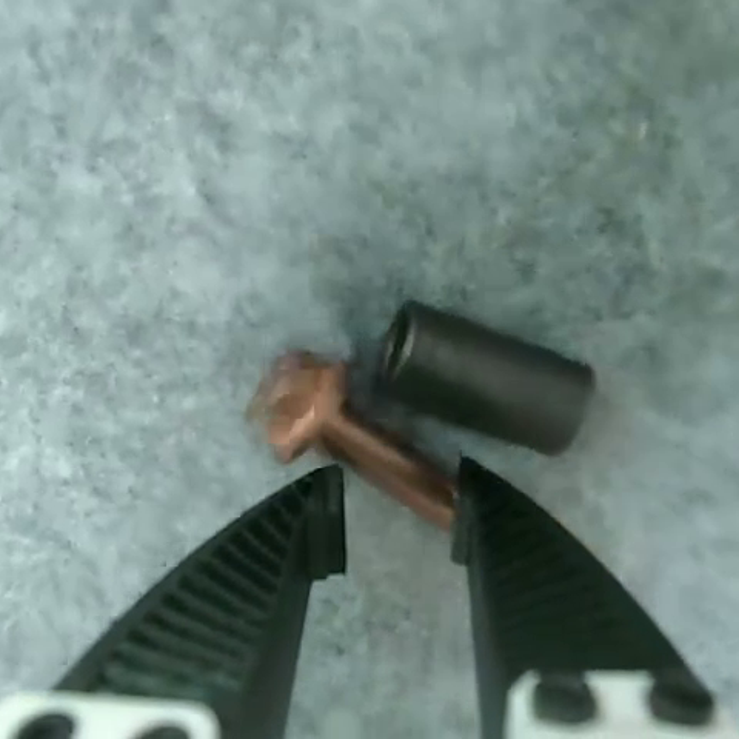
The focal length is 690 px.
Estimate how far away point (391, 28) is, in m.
0.109
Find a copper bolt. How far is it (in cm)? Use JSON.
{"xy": [300, 401], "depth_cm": 11.8}
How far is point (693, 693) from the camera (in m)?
0.075
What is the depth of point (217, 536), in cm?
10.7
